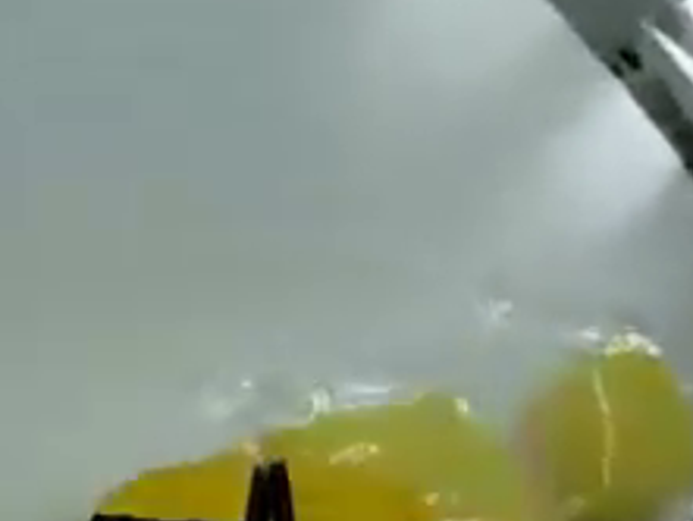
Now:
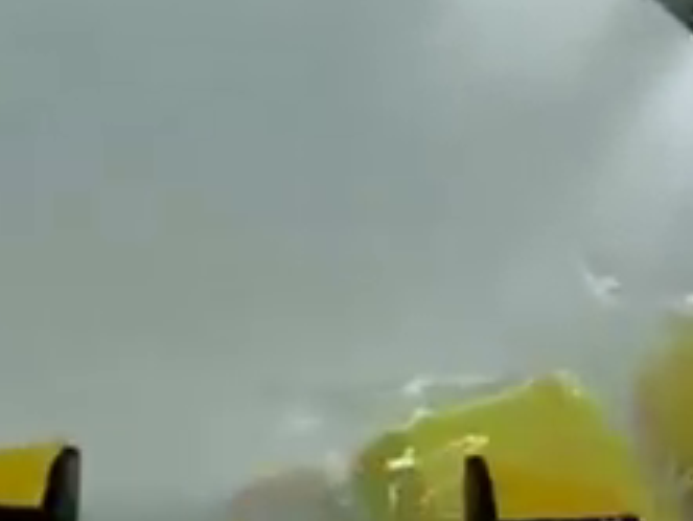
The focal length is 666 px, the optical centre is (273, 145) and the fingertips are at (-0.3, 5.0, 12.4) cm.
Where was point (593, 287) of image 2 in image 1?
[490, 312]
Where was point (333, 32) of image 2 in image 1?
[255, 32]
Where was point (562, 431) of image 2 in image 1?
[451, 446]
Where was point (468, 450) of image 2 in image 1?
[356, 457]
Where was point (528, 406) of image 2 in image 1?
[420, 418]
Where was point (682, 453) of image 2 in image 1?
[563, 481]
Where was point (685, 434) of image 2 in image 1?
[567, 463]
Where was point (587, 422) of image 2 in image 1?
[474, 440]
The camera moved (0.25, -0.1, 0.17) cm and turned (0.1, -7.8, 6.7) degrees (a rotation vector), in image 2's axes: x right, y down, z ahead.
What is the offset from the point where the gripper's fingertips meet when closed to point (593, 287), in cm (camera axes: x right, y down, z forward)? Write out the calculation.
Match in image 1: (490, 312)
Lens distortion: too large to triangulate
Estimated depth ≈ 25.5 cm
Right of the camera ≈ 13.6 cm
Down from the camera ≈ 6.0 cm
From the fingertips = (right, down, depth) − fingertips = (13.6, 6.0, 25.5) − (-0.3, 5.0, 12.4) = (13.9, 1.0, 13.1) cm
Between the fingers? no
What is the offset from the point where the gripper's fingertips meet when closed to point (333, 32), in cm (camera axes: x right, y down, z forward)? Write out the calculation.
Match in image 1: (255, 32)
Lens distortion: small
Without the rotation = (255, 32) rotated by (-0.1, 7.8, -6.7) degrees = (333, 30)
Parallax in y = 30 − 32 = -2 px, too small to triangulate
Estimated depth ≈ 32.3 cm
Right of the camera = (x − centre x) × depth / focal length = (333 − 273) × 32.3 / 666 = 2.9 cm
Down from the camera = (y − centre y) × depth / focal length = (32 − 145) × 32.3 / 666 = -5.5 cm
From the fingertips = (right, down, depth) − fingertips = (2.9, -5.5, 32.3) − (-0.3, 5.0, 12.4) = (3.2, -10.5, 19.9) cm
Between the fingers? no
